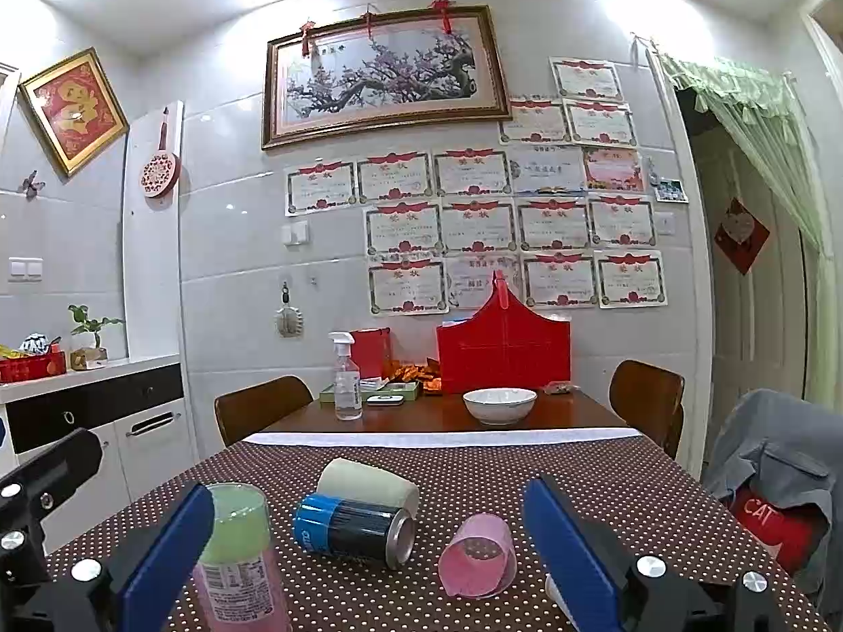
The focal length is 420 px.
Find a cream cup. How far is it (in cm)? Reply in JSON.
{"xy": [368, 487], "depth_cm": 45.5}
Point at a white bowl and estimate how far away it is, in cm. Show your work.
Position in the image: (500, 404)
Opposite edges: (465, 407), (533, 407)
Size in pixels = 533 - 465 = 68 px
Real size ~ 14.8 cm
Distance = focal length * real size / size in pixels = 420 * 14.8 / 68 = 91.4 cm
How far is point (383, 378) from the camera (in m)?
1.367
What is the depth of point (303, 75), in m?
1.424
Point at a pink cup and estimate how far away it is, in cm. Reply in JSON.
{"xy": [474, 556], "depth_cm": 33.2}
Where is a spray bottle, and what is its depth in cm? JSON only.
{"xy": [346, 377], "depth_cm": 104.1}
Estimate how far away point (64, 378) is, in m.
1.084
